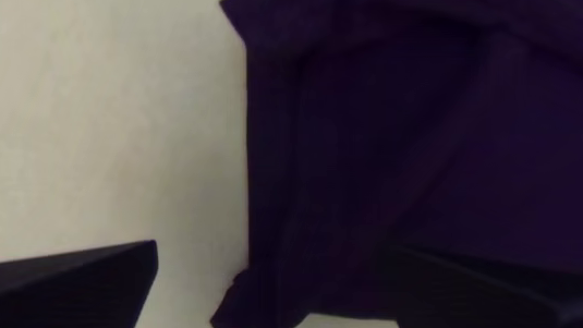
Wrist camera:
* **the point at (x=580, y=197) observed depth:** 189 millimetres
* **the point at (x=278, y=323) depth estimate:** 172 millimetres
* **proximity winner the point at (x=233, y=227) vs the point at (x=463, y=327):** the point at (x=463, y=327)
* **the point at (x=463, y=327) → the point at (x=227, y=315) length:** 130 millimetres
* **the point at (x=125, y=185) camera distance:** 167 millimetres
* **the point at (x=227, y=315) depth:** 170 millimetres
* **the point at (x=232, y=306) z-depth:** 171 millimetres
